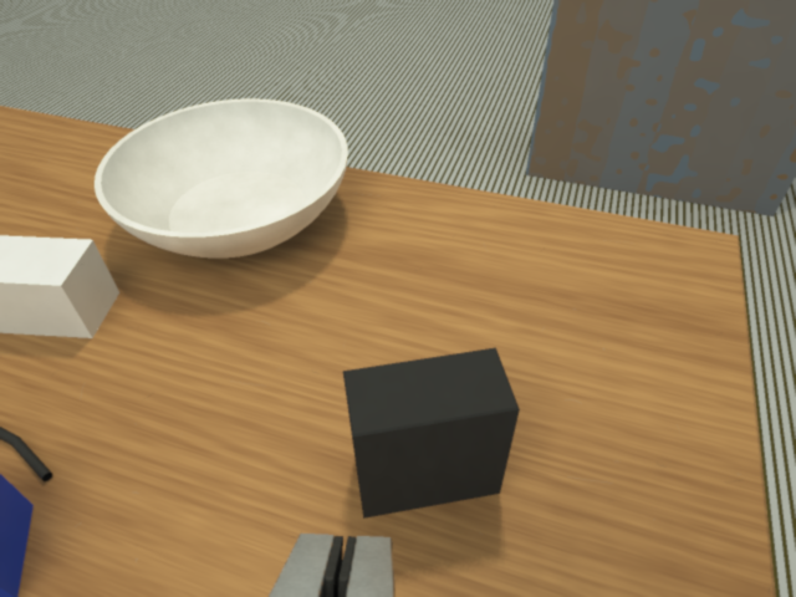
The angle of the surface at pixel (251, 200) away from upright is 90°.
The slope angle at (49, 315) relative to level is 90°.
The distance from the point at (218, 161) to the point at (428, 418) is 315mm.
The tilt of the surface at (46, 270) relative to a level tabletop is 0°.
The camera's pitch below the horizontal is 46°.
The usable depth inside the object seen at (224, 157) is 43mm.
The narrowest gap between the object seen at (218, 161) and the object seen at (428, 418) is 135mm.
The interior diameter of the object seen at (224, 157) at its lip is 157mm.
